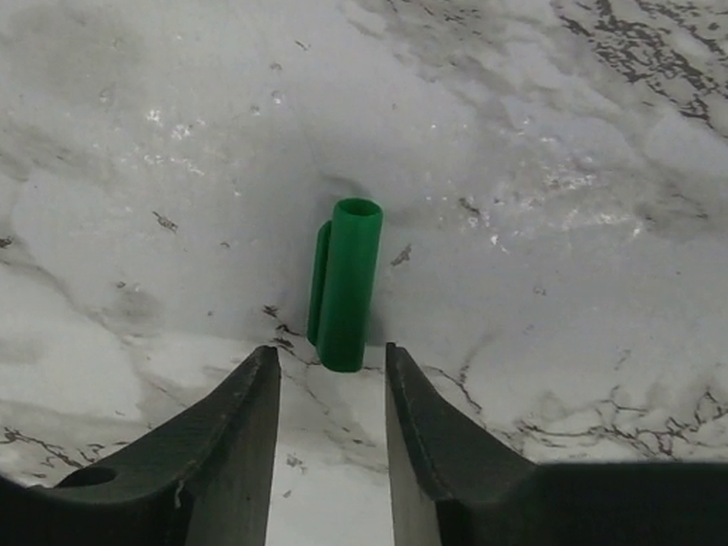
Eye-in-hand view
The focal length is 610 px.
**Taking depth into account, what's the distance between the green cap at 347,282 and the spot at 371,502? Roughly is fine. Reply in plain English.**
I'd say 0.08 m.

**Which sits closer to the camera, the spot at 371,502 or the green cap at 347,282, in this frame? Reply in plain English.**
The green cap at 347,282 is closest.

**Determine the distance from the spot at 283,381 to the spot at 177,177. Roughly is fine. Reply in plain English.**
About 0.06 m apart.

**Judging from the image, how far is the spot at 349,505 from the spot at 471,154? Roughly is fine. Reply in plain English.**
It's about 0.12 m.

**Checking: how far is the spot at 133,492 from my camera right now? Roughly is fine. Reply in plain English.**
0.06 m or so.

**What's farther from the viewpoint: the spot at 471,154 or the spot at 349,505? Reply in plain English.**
The spot at 349,505, it's more distant.

